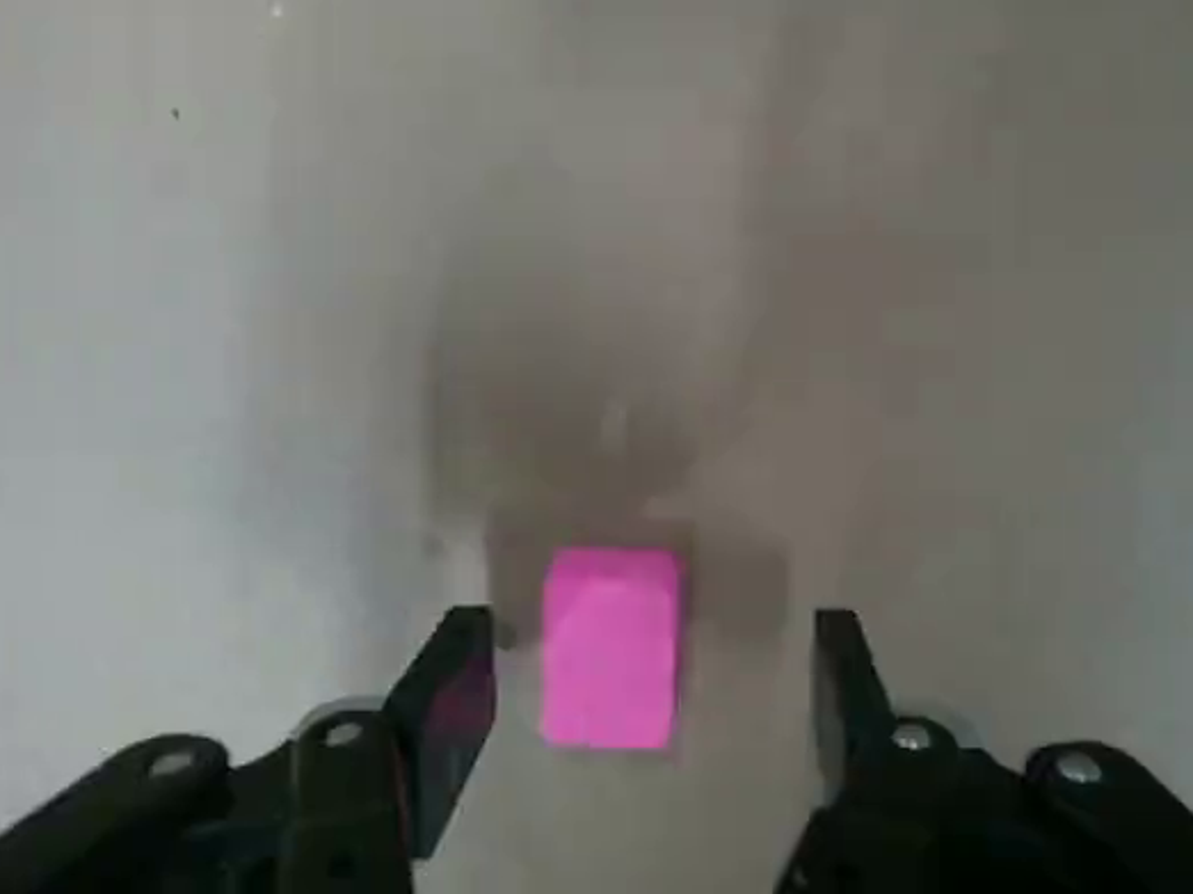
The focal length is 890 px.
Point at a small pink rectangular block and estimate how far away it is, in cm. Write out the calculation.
Pixel: (611, 597)
Endpoints: (611, 549), (611, 746)
Span in the image = 746 - 549 = 197 px
True span ≈ 3.5 cm
Distance from the camera = focal length · true span / span in the image = 890 · 3.5 / 197 = 15.8 cm
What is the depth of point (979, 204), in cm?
14.4
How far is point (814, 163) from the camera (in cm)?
14.4
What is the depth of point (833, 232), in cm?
14.6
